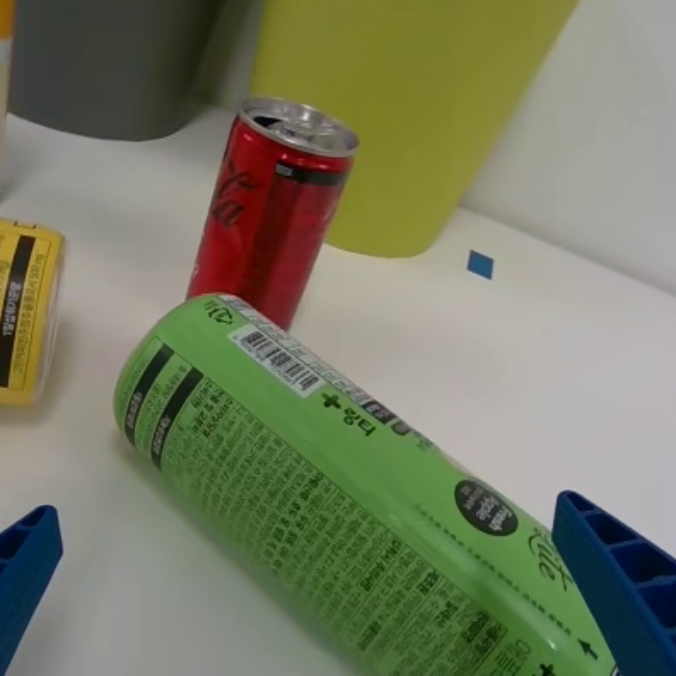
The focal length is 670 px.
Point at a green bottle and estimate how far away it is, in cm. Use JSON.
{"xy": [371, 545], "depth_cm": 18.0}
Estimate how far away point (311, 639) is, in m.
0.209
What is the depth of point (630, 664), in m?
0.107
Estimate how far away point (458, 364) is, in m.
0.367
